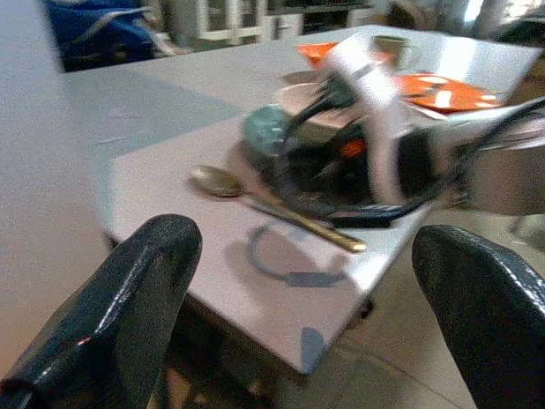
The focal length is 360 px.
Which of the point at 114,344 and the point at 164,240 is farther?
the point at 164,240

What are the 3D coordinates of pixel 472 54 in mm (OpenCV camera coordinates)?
(593, -447, 1058)

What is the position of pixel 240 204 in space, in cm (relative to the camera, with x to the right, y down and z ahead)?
(-3.1, 0.1, 35.2)

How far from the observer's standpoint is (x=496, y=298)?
0.068m

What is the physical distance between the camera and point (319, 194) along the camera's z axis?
0.265 metres

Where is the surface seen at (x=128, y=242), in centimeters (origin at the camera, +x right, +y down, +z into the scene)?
(-3.0, 0.8, 7.6)

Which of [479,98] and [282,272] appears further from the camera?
[479,98]

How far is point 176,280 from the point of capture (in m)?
0.085

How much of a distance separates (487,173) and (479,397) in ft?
0.510

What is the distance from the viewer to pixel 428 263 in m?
0.094

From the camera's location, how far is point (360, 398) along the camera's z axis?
2.829 feet

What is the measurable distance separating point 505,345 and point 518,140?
0.524 feet

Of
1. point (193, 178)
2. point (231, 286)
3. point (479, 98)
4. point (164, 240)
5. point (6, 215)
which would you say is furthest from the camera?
point (479, 98)

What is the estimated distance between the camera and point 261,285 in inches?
10.62

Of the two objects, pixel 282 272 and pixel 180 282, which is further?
pixel 282 272

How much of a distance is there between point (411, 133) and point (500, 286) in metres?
0.174

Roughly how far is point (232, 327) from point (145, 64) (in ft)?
2.354

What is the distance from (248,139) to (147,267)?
35.1 centimetres

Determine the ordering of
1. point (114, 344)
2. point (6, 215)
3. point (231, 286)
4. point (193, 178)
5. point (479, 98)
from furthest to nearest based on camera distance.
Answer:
point (479, 98) → point (193, 178) → point (231, 286) → point (6, 215) → point (114, 344)

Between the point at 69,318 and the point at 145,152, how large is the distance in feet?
1.313

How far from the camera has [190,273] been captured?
0.311 feet

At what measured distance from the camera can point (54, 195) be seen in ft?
0.694

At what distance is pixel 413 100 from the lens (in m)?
0.626
